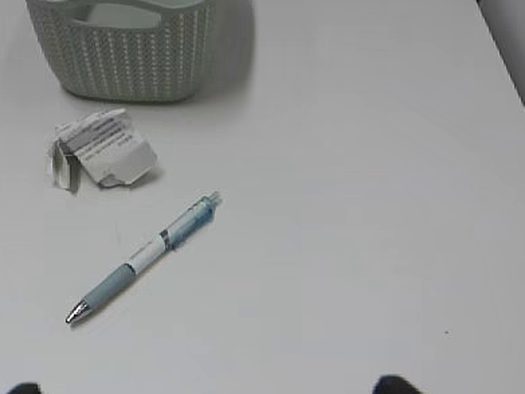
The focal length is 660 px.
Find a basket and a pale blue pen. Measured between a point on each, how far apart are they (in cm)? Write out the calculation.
Basket: pixel (113, 47), depth ≈ 48.3 cm
Pale blue pen: pixel (199, 215), depth ≈ 45.0 cm
Gap in the image plane ≈ 14.1 cm
Depth gap = 48.3 - 45.0 = 3.3 cm
Straight-line distance = √(gap in the image plane² + depth gap²) = √(14.1² + 3.3²) = 14.5 cm
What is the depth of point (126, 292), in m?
0.42
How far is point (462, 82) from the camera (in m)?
0.56
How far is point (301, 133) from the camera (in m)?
0.52
